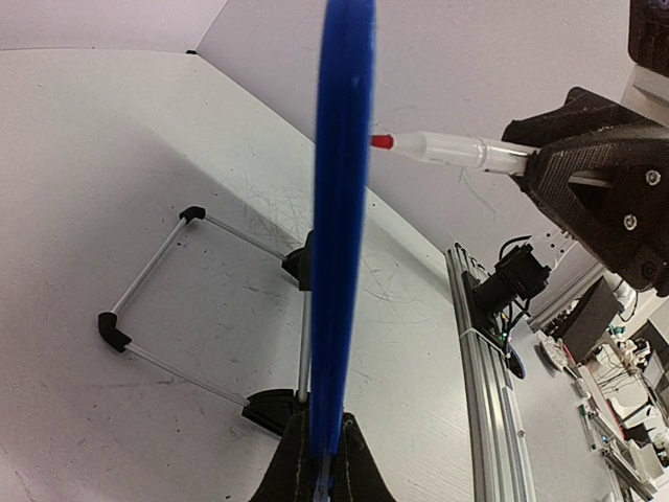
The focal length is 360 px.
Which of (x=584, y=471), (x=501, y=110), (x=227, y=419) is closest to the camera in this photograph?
(x=227, y=419)

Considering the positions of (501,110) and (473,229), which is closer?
(501,110)

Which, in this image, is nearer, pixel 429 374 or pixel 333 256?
pixel 333 256

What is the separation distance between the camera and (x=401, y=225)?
0.702 m

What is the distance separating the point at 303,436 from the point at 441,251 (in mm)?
747

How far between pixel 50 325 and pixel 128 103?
0.332 metres

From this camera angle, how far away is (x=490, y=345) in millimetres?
516

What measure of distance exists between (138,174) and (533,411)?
64.9 centimetres

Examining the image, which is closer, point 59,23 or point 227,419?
point 227,419

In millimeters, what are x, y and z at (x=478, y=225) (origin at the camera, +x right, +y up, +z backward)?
(339, 43, -743)

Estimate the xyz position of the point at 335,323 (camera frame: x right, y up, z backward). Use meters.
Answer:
(0.002, -0.013, -0.058)

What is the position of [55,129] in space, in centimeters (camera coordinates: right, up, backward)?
(-26.6, 11.4, -26.8)

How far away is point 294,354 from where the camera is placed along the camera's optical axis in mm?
277

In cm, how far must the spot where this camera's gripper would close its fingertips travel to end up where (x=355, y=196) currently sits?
7.4

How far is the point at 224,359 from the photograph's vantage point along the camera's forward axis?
23.1 cm

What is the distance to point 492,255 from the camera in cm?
76.0

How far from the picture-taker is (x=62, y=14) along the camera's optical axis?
1.084 ft

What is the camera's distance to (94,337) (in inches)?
6.99

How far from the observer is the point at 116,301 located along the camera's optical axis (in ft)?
0.673

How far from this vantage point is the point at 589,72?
1.787 feet

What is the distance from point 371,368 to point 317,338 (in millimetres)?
286

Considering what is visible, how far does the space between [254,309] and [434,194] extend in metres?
0.564

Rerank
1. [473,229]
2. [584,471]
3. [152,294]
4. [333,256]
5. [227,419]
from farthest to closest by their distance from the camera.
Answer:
[473,229] > [584,471] > [152,294] > [227,419] > [333,256]

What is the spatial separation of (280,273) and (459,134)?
527 millimetres

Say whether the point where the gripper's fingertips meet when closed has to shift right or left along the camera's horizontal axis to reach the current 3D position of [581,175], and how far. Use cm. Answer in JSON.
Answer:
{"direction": "right", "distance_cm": 9.1}

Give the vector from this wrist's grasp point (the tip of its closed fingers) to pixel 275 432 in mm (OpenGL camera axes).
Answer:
(-33, -72, -117)

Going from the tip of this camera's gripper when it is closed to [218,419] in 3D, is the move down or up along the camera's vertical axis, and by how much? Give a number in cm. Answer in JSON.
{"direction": "down", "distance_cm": 5.6}
